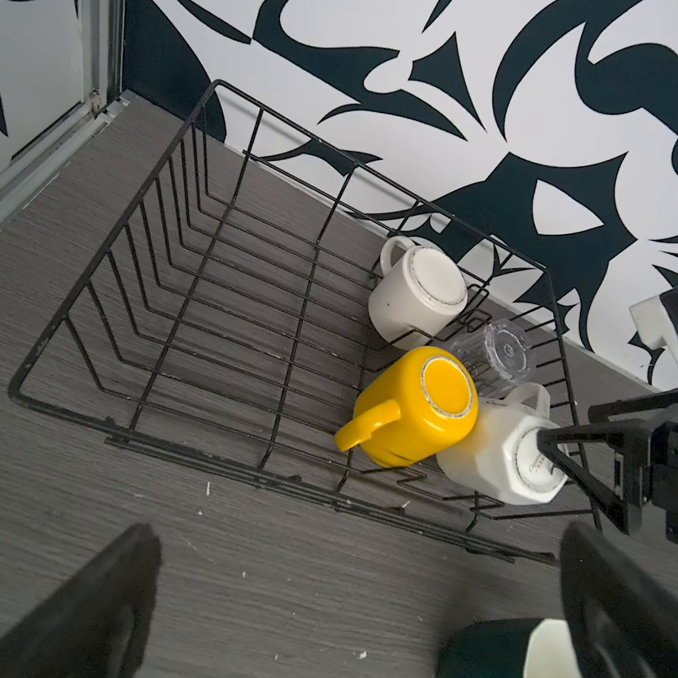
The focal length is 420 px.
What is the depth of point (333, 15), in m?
0.451
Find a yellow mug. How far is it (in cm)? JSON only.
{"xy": [416, 410], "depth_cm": 32.0}
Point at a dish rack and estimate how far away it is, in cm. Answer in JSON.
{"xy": [209, 348], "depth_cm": 39.1}
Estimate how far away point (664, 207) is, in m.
0.552
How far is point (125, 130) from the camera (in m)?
0.484
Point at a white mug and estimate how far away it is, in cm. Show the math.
Position in the image: (420, 295)
Endpoints: (376, 286), (463, 307)
Span in the image = √((463 - 376)² + (307 - 286)²) = 89 px
True span ≈ 9.4 cm
Depth = focal length · true span / span in the image = 420 · 9.4 / 89 = 44.4 cm
